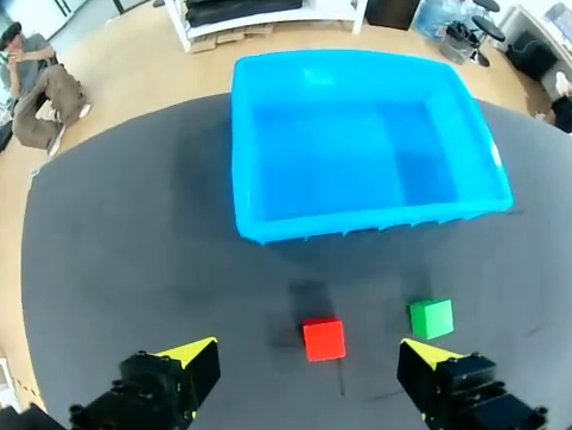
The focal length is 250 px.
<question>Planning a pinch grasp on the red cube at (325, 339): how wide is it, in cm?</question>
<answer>Edge to edge, the red cube at (325, 339) spans 3 centimeters.</answer>
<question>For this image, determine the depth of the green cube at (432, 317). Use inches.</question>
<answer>The green cube at (432, 317) has a depth from the camera of 7 inches.</answer>
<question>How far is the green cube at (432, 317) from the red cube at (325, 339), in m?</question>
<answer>In the real scene, the green cube at (432, 317) and the red cube at (325, 339) are separated by 0.09 meters, point to point.</answer>
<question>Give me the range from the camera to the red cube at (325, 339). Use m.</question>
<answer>The red cube at (325, 339) is at a depth of 0.18 meters.</answer>
